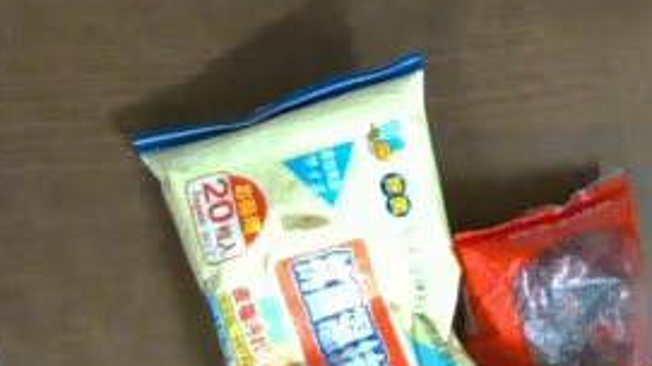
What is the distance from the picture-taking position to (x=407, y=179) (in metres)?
0.35

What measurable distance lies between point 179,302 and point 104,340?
0.123 feet

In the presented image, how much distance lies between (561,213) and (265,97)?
160 mm

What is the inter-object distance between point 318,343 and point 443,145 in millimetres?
120

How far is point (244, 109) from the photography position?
39.2cm

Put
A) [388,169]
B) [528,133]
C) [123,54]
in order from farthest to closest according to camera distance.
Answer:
[528,133] → [123,54] → [388,169]

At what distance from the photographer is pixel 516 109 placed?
1.361 feet

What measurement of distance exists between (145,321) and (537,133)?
0.22 meters

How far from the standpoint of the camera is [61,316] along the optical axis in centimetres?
38.2

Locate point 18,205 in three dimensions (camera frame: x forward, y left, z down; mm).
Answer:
(377, 142, 9)

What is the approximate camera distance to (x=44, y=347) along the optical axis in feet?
1.25

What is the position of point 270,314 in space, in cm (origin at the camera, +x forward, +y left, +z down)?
(36.3, 2.4, 5.8)

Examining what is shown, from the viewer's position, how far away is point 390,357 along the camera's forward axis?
36.8 cm

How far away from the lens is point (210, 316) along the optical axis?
1.288 ft

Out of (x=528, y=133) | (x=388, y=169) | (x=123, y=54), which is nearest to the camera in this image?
(x=388, y=169)

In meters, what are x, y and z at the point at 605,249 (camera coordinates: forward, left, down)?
(0.388, -0.140, 0.033)

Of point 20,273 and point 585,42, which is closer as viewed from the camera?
point 20,273

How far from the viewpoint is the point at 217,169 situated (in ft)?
1.19

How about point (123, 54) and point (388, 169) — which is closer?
point (388, 169)

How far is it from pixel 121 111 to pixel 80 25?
4.6 centimetres

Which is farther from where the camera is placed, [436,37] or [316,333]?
[436,37]

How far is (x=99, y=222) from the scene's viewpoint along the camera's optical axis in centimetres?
38.3
